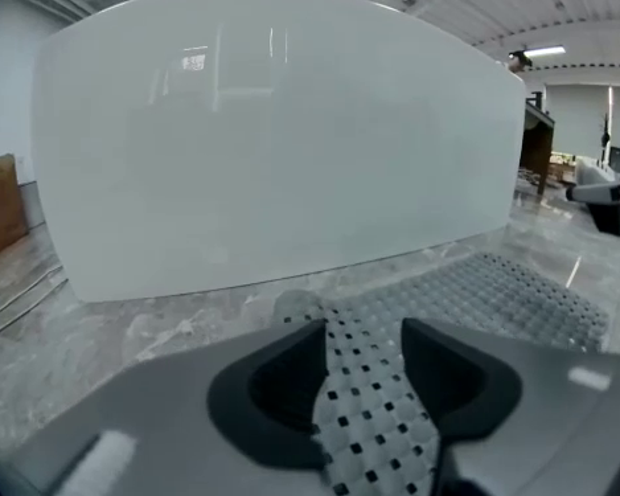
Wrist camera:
Who's closer to the camera, the surface at (x=217, y=281) or the surface at (x=254, y=128)? The surface at (x=254, y=128).
How much distance separates the camera from the surface at (x=228, y=197) (mm)? 327 mm.
i need the depth for the surface at (x=184, y=208)
(in mm) 322 mm.
Distance of the surface at (x=427, y=155) from the lens (mm)? 347 mm.
Report the depth value at the surface at (x=483, y=95). (in mm) 290 mm.
